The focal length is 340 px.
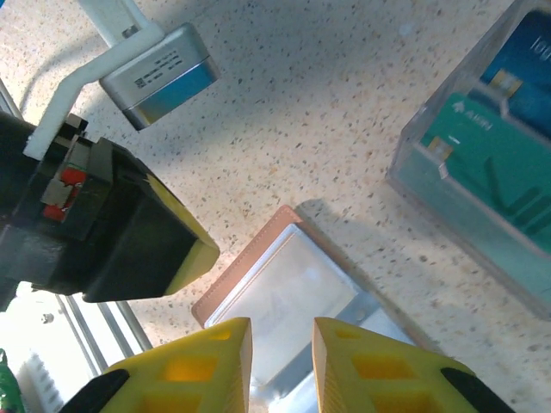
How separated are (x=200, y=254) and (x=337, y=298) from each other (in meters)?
0.080

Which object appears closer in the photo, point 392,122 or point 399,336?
point 399,336

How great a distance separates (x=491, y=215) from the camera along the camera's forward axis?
14.5 centimetres

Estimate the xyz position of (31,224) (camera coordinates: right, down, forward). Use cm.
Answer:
(-8.3, 0.5, 11.3)

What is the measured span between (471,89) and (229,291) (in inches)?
6.94

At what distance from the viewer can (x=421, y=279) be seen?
183mm

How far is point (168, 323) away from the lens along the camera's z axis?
9.97 inches

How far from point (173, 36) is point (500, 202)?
5.94 inches

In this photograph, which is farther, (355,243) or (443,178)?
(355,243)

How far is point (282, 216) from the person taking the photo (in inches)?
8.52

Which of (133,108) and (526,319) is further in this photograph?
(526,319)

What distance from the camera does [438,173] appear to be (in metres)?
0.148

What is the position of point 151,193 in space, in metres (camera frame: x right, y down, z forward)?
(-0.056, -0.008, 0.150)

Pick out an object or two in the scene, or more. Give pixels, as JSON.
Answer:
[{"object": "clear plastic box", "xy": [469, 237]}]

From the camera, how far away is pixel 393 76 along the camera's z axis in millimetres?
203

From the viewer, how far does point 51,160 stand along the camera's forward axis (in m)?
0.120

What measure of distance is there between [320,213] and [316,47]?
4.47 inches

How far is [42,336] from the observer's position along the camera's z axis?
312 millimetres
